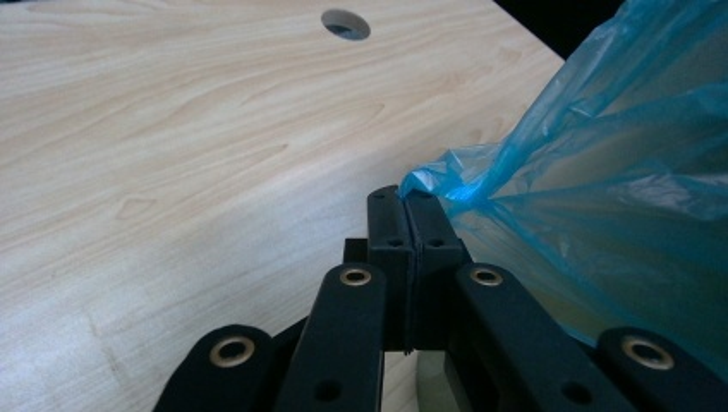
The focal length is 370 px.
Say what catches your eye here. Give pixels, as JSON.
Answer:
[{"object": "blue bag", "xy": [601, 172]}]

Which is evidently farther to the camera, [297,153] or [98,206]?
[297,153]

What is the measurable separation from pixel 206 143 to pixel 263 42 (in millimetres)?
123

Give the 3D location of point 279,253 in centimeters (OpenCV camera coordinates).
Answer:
(-5.0, 2.7, 21.9)

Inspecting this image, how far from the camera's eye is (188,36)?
29.3 cm

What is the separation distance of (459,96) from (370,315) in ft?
1.08

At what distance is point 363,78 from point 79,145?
21.5cm

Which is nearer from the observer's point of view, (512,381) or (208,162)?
(512,381)

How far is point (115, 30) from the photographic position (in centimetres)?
27.6

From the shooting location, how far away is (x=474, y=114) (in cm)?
34.7

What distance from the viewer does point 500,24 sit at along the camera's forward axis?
1.516 ft

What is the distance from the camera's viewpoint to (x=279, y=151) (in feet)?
0.85

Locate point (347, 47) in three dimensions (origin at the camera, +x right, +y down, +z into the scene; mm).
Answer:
(-15, -149, 347)

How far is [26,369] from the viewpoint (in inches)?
6.24

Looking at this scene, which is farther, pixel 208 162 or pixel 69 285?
pixel 208 162

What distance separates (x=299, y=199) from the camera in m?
0.24

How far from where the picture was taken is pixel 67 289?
0.585 feet

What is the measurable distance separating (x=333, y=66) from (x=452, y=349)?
293mm
